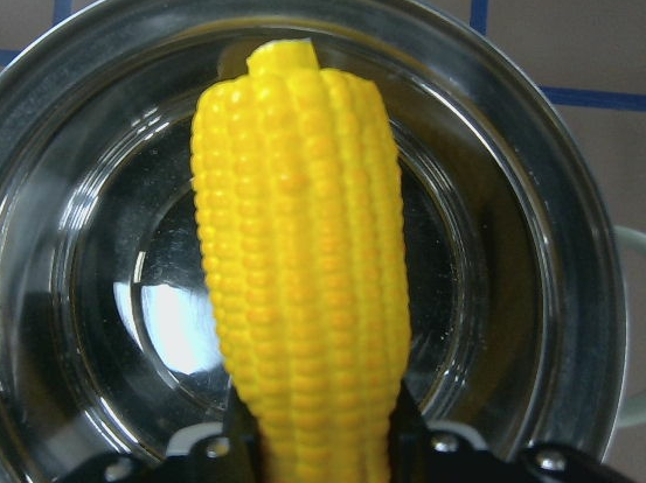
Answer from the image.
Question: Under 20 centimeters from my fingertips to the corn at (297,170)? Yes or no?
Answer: Yes

